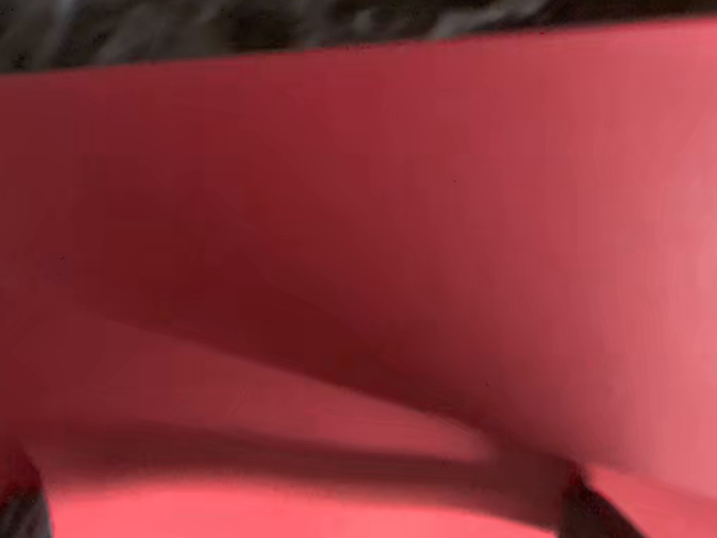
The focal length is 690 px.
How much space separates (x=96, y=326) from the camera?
75 millimetres

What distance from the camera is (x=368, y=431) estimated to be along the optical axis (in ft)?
0.316

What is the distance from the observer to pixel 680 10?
101 mm

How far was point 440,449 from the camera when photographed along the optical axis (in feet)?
0.330

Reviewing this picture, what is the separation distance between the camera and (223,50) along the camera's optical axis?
0.071 meters

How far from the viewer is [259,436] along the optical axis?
0.093 metres

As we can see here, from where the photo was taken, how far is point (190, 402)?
8.6 cm

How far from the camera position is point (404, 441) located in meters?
0.099

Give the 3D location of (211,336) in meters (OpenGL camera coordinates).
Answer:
(-0.017, -0.007, -0.081)

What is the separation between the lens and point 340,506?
0.343 feet
